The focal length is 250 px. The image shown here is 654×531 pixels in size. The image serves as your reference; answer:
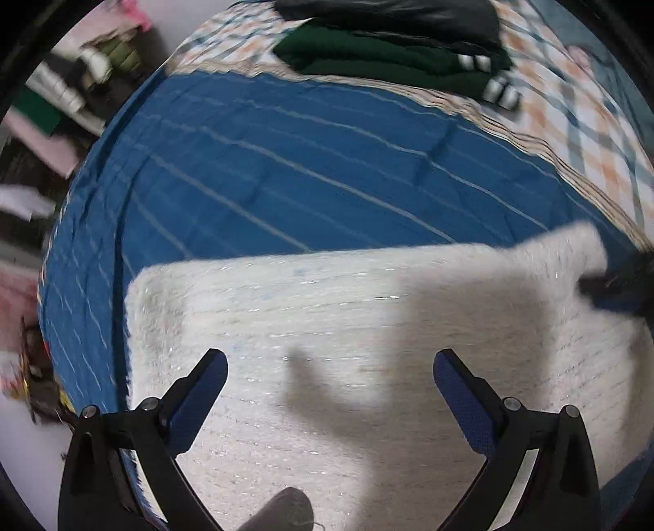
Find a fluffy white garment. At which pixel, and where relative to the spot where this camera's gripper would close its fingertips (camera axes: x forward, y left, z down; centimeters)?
(310, 326), offset (3.5, 0.9, -0.2)

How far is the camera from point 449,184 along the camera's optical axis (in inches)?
7.39

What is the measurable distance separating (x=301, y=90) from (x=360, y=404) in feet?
1.091

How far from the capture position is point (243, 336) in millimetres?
173

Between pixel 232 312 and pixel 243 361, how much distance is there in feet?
0.122

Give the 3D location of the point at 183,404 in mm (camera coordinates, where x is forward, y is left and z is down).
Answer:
(67, 47, 42)

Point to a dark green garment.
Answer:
[368,56]

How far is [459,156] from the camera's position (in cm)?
19.2

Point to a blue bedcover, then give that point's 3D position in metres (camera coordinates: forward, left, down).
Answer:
[285, 172], at (0.220, 0.036, -0.099)

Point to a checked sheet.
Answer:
[572, 110]

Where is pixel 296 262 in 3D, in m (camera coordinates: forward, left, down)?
(0.183, 0.020, -0.011)

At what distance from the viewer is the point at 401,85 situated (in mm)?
221

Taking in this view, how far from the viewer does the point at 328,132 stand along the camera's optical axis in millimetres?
223

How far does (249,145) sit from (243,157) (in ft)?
0.057

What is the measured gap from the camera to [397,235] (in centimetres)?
18.6

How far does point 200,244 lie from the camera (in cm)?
22.0

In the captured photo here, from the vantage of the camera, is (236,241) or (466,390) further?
(236,241)

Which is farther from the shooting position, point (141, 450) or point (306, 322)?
point (306, 322)

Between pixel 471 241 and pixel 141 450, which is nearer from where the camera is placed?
pixel 141 450

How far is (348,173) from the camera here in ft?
0.680

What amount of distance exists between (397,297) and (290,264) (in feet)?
0.260
